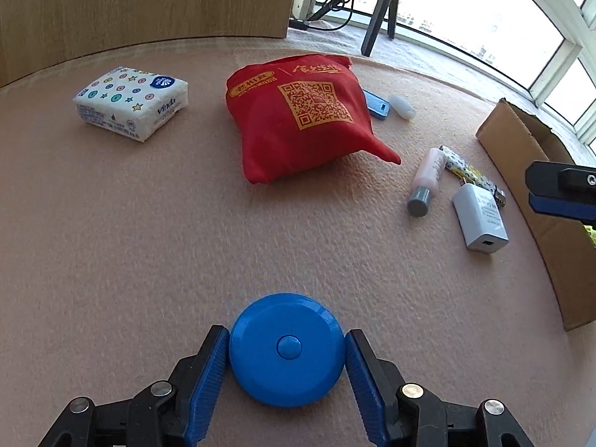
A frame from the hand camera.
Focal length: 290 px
### After turning the printed photo 360 degrees, which side of the blue lid is the small pink bottle at (425, 186) on, left or right?
Right

### If this photo were cut into a left photo and a right photo, which one, right or left, would the small pink bottle at (425, 186) mostly be missing from?
Left

### In a camera frame with z pointing forward, is the z-offset from the small pink bottle at (425, 186) to the blue lid negative or positive?
Negative

### Using the usual image convention with the origin at the top-left corner, which has a greater row index: the small pink bottle at (425, 186) or the blue lid?
The blue lid

### Would the small pink bottle at (425, 186) take up more of the picture if it were relocated to the blue lid's position?
Yes

